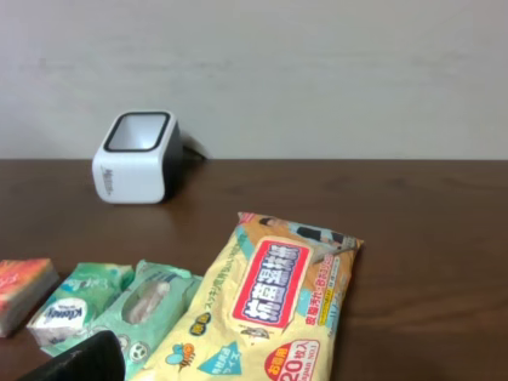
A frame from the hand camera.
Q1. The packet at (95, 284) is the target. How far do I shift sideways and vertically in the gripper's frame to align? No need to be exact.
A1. It's 178 millimeters to the left and 110 millimeters down in the gripper's frame.

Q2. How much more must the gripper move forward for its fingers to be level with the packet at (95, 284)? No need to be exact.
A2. Roughly 192 millimeters.

